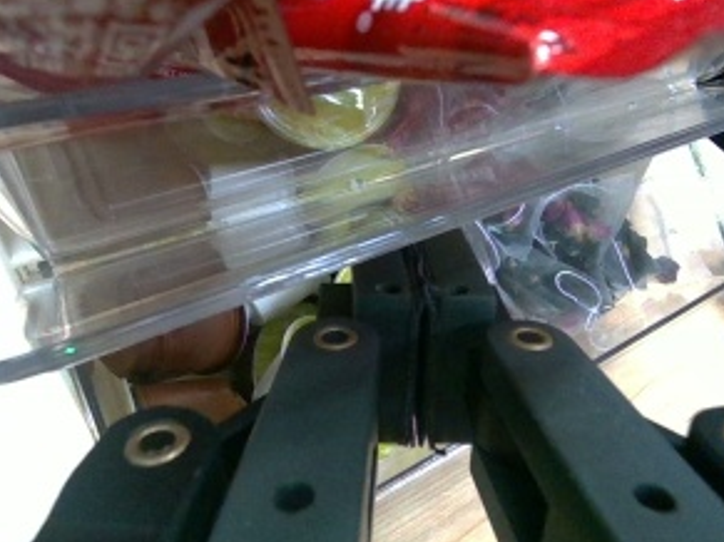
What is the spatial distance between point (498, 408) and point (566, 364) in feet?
0.035

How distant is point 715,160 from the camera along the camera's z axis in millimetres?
418

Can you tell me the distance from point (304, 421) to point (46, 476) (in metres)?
0.199

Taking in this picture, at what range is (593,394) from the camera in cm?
6.5

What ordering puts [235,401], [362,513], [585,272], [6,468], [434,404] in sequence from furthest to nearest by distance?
[585,272] > [6,468] > [235,401] > [434,404] > [362,513]

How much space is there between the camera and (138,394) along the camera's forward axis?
0.497 feet

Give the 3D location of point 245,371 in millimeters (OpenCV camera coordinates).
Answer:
(-39, 33, 180)

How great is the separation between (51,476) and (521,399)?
0.699ft

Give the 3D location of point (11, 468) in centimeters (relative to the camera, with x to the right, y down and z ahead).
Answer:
(-13.6, 7.7, 21.0)

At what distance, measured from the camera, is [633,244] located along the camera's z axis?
0.253 metres

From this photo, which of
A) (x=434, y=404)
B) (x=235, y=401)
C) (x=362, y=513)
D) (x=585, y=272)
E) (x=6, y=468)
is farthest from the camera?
(x=585, y=272)

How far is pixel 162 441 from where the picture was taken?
6.3 centimetres

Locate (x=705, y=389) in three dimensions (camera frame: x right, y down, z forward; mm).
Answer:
(190, 65, 296)

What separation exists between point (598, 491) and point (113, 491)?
0.047m

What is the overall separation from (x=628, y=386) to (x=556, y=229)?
10.4 centimetres

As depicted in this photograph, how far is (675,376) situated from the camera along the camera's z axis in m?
0.296

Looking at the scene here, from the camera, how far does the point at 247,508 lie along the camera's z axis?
5.1cm

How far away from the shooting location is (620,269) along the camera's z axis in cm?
24.9

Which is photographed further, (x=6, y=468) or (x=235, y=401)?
(x=6, y=468)

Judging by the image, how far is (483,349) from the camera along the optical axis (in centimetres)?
7.7

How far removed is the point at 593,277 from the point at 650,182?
2.42 inches

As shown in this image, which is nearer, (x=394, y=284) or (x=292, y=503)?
(x=292, y=503)

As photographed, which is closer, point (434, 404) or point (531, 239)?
point (434, 404)
